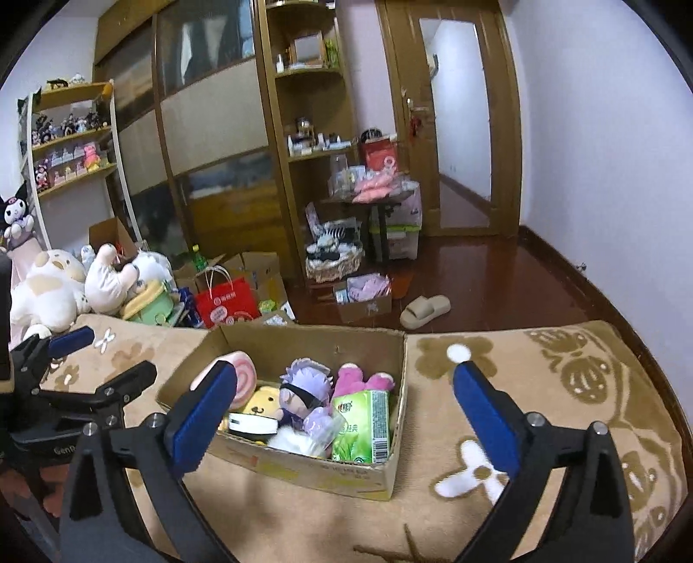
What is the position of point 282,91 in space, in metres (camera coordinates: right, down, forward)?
(-0.301, -0.932, 0.997)

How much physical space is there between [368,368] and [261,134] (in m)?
1.198

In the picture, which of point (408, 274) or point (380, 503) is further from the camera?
point (408, 274)

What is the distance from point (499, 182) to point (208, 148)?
6.115 ft

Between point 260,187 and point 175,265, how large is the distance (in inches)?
32.45

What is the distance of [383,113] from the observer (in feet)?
4.742

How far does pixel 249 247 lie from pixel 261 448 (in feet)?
4.696

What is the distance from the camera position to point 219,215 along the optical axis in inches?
55.00

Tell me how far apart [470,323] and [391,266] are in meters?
0.627

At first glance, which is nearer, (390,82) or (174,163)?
(174,163)

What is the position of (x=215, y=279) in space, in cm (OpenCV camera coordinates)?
(-56.5, -3.7, 106.4)

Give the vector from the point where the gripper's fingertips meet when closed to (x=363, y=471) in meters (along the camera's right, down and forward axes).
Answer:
(0.011, 0.090, 0.024)

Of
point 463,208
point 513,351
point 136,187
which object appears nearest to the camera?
point 513,351

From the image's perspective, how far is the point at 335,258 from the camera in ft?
4.110

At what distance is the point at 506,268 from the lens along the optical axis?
142.5cm

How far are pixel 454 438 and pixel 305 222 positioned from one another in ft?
4.102

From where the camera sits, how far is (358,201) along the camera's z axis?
3.387 feet

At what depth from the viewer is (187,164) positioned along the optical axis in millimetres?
1161

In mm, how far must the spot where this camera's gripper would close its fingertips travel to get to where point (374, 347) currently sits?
155

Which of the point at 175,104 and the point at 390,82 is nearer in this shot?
the point at 175,104

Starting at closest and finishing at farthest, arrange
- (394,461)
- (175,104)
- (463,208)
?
(394,461) → (175,104) → (463,208)

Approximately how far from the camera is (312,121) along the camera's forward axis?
48.43 inches

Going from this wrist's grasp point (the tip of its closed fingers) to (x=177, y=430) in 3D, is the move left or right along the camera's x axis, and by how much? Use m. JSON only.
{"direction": "left", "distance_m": 0.051}

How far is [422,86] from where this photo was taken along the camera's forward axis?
132.5 centimetres

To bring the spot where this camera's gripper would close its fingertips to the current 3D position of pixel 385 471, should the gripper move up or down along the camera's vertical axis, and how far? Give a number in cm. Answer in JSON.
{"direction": "down", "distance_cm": 8.9}

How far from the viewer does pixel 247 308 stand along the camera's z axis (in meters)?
1.019

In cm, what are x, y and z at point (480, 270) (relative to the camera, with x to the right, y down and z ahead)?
(79.8, -10.4, 143.9)
